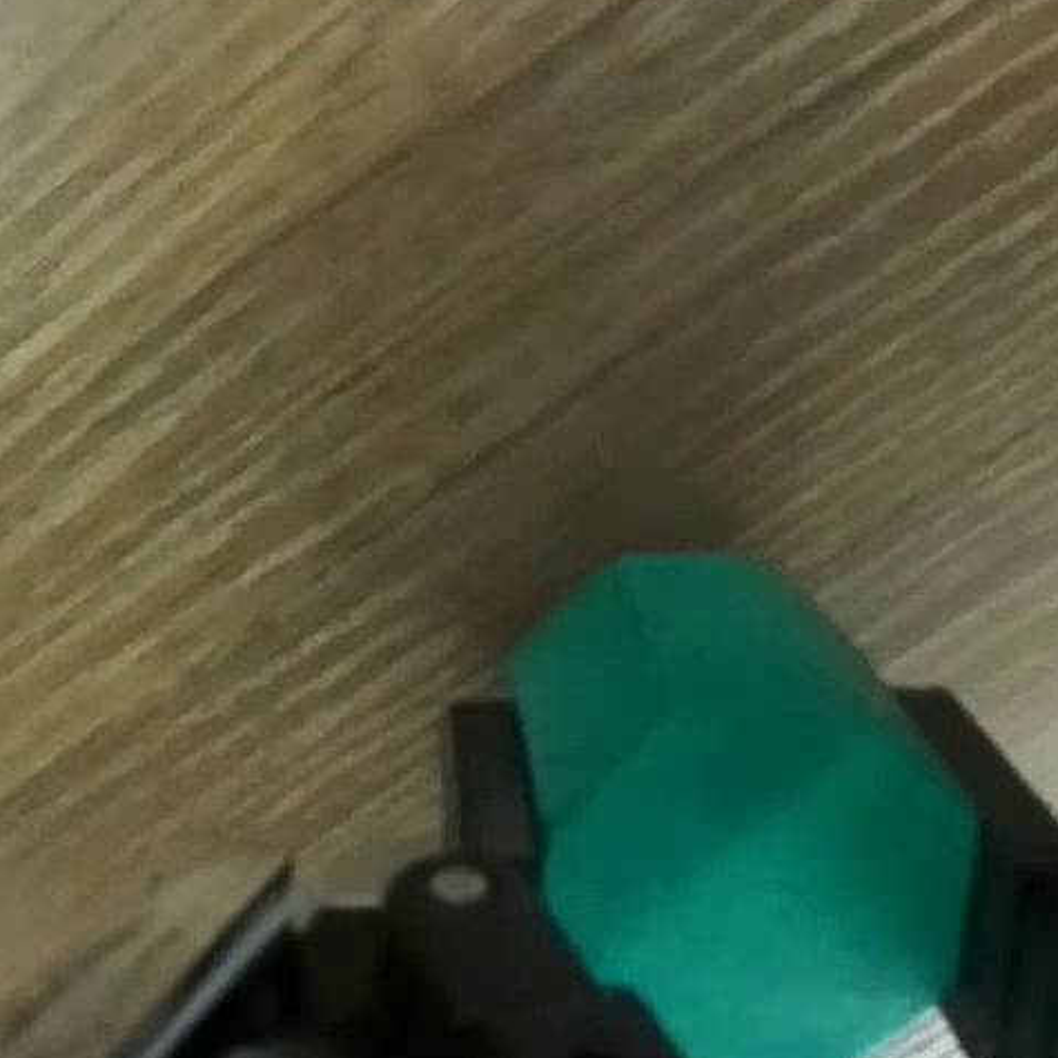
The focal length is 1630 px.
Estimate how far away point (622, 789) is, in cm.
13.9
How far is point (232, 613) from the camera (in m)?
0.188
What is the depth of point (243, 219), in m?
0.171
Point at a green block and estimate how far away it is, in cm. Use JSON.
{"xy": [756, 814], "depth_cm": 14.0}
